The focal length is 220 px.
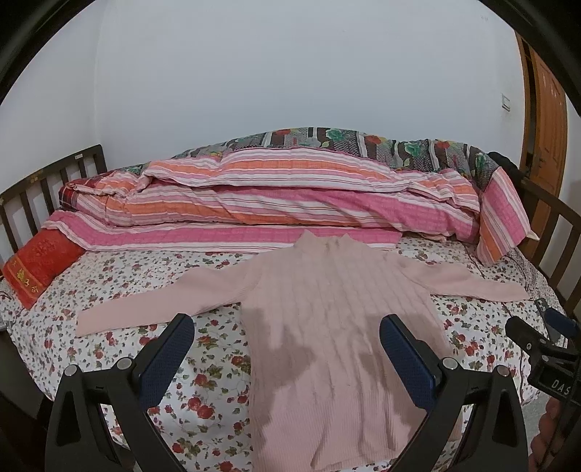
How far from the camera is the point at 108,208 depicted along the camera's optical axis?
0.57 metres

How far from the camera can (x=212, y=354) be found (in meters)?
0.30

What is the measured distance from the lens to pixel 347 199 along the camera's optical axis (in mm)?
558

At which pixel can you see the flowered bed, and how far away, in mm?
(145,275), 451 mm

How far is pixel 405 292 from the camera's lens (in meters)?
0.41

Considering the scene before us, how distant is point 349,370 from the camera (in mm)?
279

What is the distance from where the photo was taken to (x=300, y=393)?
10.14 inches

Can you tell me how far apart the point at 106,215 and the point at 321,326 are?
2.496 ft

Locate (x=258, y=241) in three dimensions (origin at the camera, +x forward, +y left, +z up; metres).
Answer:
(0.574, 0.075, 0.027)

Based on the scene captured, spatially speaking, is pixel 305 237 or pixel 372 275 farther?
pixel 305 237

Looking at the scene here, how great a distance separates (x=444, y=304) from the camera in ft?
1.23

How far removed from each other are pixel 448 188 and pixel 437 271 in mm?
298

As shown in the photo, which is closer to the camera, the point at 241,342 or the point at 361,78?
the point at 241,342

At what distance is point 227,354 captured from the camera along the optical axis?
0.31 meters

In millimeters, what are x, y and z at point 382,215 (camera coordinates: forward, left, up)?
(556, -256, 97)

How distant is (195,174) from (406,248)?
0.64 m

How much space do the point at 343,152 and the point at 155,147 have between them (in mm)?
826

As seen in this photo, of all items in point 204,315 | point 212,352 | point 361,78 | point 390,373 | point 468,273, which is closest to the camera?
point 390,373

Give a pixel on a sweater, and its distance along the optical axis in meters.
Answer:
(337, 326), 0.348 meters
